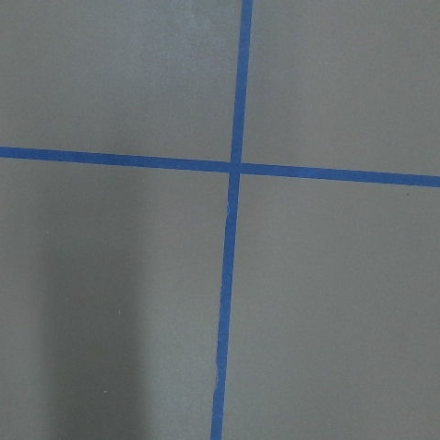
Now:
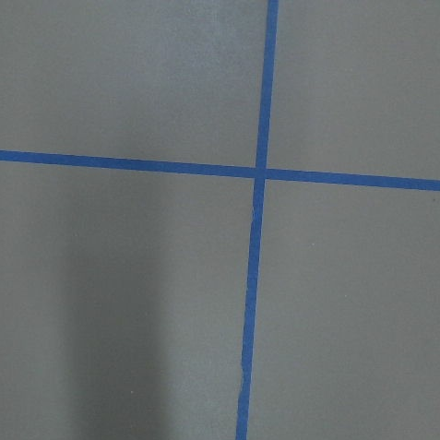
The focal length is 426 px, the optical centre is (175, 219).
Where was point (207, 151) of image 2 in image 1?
[181, 145]
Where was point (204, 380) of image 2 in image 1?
[179, 377]
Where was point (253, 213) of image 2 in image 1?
[228, 208]
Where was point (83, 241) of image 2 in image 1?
[55, 237]
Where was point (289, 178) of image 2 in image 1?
[264, 173]
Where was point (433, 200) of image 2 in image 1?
[407, 195]
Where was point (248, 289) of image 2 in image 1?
[223, 285]
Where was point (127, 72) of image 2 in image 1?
[100, 64]
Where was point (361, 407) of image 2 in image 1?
[336, 402]
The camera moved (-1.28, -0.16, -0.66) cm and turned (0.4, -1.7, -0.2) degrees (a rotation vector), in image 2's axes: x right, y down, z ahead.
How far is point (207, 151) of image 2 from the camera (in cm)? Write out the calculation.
Match in image 1: (181, 145)
Lens distortion: small
Corrected for the turn = (181, 145) rotated by (-0.4, 1.7, 0.2) degrees = (194, 148)
Shift in x = 194 - 207 = -13 px
Pixels from centre = 194 - 175 = 19 px
Depth = (focal length * move right - pixels from centre * move ahead) / shift = (426 * (-1.28) - 19 * (-0.66)) / (-13) = (-545.28 - (-12.54)) / (-13) = -532.74 / (-13) = 41.0 cm
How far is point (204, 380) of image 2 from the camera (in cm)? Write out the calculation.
Match in image 1: (179, 377)
Lens distortion: small
Corrected for the turn = (179, 377) rotated by (-0.4, 1.7, 0.2) degrees = (191, 381)
Shift in x = 191 - 204 = -13 px
Pixels from centre = 191 - 175 = 16 px
Depth = (focal length * move right - pixels from centre * move ahead) / shift = (426 * (-1.28) - 16 * (-0.66)) / (-13) = (-545.28 - (-10.56)) / (-13) = -534.72 / (-13) = 41.1 cm
